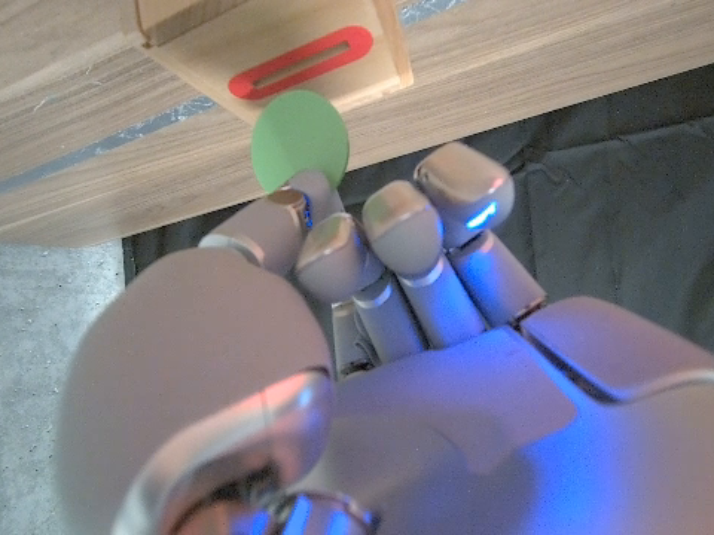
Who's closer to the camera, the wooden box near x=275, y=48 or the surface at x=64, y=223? the wooden box near x=275, y=48
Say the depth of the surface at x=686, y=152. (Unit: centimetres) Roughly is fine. Roughly 44 cm from the viewpoint.
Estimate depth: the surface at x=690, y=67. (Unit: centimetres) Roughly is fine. 42 cm, roughly.
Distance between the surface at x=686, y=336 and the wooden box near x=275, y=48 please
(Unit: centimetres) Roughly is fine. It comes to 61 cm.
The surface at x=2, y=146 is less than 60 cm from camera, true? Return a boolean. True
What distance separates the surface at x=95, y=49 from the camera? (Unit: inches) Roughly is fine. Maybe 9 in.
